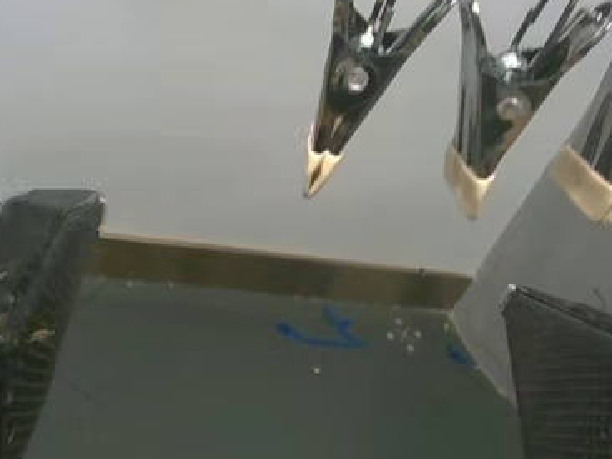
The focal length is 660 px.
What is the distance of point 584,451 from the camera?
7.9cm

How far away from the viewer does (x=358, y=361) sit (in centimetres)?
94.0

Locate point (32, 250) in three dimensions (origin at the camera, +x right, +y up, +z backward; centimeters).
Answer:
(-3.0, -0.2, -6.9)

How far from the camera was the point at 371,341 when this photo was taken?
38.46 inches

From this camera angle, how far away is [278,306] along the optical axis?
996 millimetres

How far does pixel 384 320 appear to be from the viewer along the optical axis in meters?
1.018

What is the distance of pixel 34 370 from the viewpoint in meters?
0.067

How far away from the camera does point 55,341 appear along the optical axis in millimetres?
76

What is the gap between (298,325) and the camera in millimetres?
972

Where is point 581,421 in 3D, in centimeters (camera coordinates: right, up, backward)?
(3.4, -2.4, -8.2)

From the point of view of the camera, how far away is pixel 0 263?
0.219 feet
